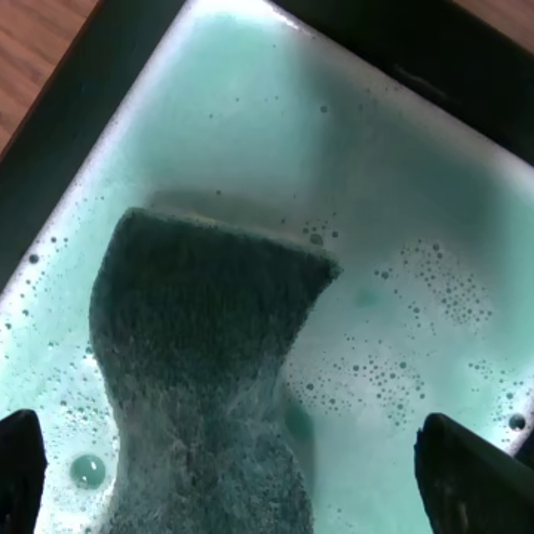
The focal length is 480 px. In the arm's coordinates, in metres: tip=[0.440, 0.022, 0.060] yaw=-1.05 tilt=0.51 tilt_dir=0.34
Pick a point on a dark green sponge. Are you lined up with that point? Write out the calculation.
Dark green sponge: at (196, 370)
Where the gripper would land: (216, 404)
Gap right in the picture ≈ -0.005 m
Gap up in the picture ≈ 0.009 m
Picture right, in the arm's axes = (cos(yaw), sin(yaw)) = (cos(-1.05), sin(-1.05)) = (0.498, -0.867)
Picture up, in the arm's axes = (-sin(yaw), cos(yaw)) = (0.867, 0.498)
Move = gap right * picture right + gap up * picture up = -0.005 * (0.498, -0.867) + 0.009 * (0.867, 0.498) = (0.005, 0.009) m
Target = tip + move = (0.440, 0.022) + (0.005, 0.009) = (0.445, 0.031) m
Distance to move = sqrt(0.005^2 + 0.009^2) = 0.010 m
Lined up (within 0.02 m)? 0.010 < 0.02, so yes
